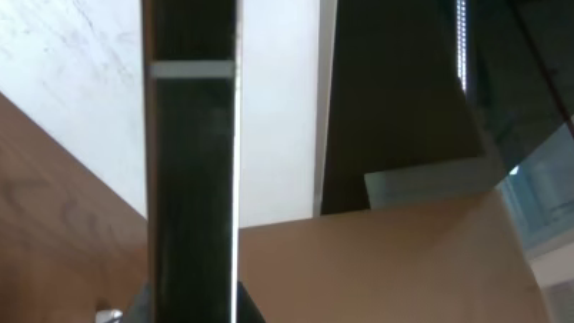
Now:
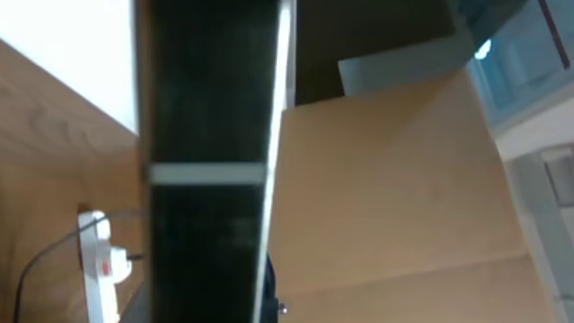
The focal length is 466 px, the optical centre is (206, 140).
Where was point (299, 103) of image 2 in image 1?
[325, 212]
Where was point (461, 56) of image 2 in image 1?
[492, 178]
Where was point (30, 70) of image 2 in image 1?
[69, 163]
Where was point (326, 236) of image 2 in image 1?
out of view
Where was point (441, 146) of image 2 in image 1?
[473, 269]
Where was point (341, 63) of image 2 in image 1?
[368, 176]
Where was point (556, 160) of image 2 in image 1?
out of view
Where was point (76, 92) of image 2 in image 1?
[108, 185]
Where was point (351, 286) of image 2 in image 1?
out of view
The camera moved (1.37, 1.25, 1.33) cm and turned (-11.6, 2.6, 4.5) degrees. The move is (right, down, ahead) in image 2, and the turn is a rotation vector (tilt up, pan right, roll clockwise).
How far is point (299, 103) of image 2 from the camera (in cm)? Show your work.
Match in image 1: (325, 212)
Lens distortion: small
Without the rotation = (325, 212) rotated by (11.6, -2.6, -4.5) degrees = (303, 108)
Disparity in y = 108 − 103 = 5 px, too small to triangulate
Depth by eye ≈ 110.7 cm
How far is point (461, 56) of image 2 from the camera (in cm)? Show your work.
Match in image 1: (492, 178)
Lens distortion: small
Without the rotation = (492, 178) rotated by (11.6, -2.6, -4.5) degrees = (464, 62)
Disparity in y = 62 − 56 = 6 px, too small to triangulate
Depth by eye ≈ 106.8 cm
